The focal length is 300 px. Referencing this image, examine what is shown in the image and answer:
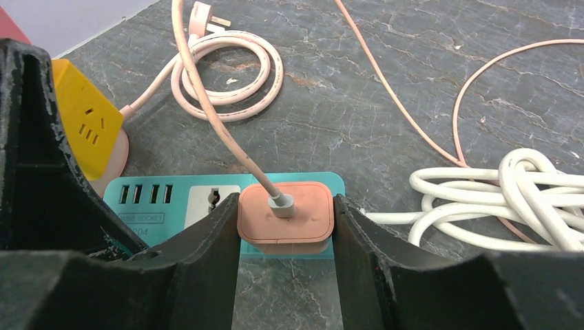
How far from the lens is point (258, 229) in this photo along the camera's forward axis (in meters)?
0.13

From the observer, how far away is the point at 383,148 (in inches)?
8.80

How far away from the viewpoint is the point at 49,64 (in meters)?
0.09

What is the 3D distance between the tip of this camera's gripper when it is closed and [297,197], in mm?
18

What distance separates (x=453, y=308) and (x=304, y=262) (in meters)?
0.15

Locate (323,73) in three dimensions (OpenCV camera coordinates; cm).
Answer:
(3.0, -8.4, 26.8)

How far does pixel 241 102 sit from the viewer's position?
264mm

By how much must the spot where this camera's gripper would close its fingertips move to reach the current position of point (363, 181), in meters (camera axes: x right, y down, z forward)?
(0.054, -0.005, 0.064)

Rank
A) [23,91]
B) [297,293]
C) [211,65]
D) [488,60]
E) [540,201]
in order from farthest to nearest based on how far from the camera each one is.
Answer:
[211,65]
[488,60]
[297,293]
[540,201]
[23,91]

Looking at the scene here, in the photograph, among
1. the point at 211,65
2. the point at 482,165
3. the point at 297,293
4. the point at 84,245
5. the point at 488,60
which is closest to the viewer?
the point at 84,245

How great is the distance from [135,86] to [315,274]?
251 millimetres

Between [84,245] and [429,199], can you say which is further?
[429,199]

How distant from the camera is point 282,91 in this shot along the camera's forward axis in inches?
10.43

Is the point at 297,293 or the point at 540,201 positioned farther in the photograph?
the point at 297,293

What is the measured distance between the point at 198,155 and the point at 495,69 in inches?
10.01

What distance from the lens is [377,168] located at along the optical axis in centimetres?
21.6

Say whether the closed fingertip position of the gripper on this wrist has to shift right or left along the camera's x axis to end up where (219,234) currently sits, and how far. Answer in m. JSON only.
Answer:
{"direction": "left", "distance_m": 0.021}

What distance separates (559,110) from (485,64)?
63 mm

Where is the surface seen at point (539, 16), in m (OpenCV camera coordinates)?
(0.222, -0.133, 0.263)

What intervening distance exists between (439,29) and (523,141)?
13.0 cm

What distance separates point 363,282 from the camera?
3.21 inches

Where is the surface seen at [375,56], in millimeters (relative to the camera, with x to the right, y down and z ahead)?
(77, -99, 269)

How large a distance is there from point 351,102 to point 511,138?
0.12m

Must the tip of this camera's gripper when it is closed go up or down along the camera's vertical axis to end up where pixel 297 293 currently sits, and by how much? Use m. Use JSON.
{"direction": "down", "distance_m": 0.063}

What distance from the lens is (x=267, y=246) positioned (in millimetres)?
129

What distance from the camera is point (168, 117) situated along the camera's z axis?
0.883 ft

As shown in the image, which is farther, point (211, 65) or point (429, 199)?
point (211, 65)
